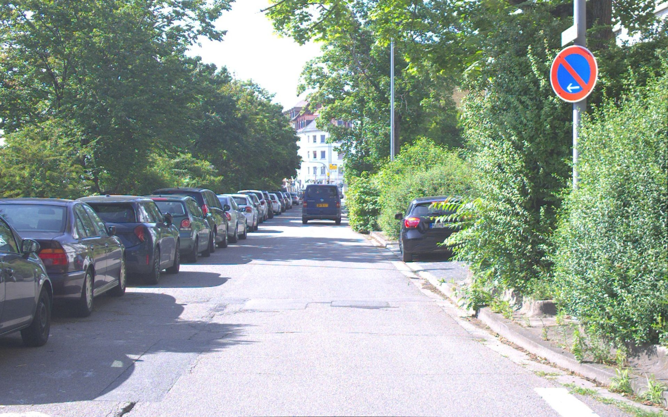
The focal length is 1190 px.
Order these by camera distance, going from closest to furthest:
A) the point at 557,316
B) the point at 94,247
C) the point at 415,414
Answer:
1. the point at 415,414
2. the point at 557,316
3. the point at 94,247

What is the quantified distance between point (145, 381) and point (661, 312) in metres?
4.17

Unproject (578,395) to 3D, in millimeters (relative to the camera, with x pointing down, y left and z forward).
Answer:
(1450, -1875, 9066)

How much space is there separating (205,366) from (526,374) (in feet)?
9.17

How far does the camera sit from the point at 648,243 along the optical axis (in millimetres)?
10083

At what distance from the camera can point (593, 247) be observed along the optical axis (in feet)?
34.8

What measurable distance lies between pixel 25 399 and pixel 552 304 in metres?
6.52

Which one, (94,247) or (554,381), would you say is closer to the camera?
(554,381)

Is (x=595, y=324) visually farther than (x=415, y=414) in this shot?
Yes

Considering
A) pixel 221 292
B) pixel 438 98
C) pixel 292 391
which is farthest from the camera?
pixel 438 98

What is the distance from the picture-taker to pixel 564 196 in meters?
13.4

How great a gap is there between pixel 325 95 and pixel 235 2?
133ft

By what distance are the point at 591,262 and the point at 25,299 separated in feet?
16.1

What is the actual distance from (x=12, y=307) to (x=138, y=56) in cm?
2088

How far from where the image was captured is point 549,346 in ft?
37.0

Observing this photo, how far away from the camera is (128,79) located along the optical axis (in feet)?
107

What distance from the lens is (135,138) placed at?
1291 inches

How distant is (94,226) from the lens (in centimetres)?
1466

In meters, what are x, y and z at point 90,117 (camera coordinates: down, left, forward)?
(-2.13, 5.95, 29.36)

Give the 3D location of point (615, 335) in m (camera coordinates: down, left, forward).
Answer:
(1.11, -2.41, 10.13)

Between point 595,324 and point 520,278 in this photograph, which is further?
point 520,278

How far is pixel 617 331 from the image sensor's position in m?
10.1

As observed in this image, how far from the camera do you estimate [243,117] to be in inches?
2340
